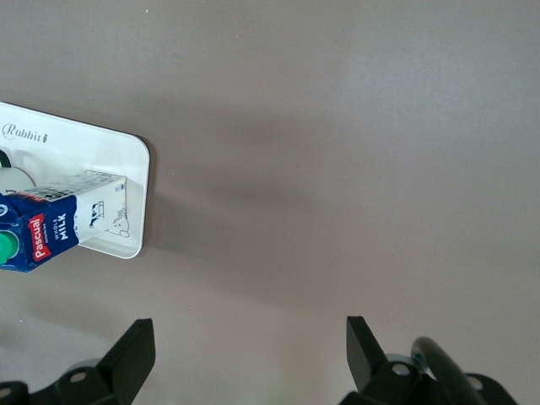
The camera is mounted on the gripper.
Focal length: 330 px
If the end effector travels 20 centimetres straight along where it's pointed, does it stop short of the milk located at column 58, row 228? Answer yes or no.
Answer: yes
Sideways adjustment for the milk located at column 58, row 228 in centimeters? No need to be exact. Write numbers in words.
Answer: twenty-six centimetres to the left
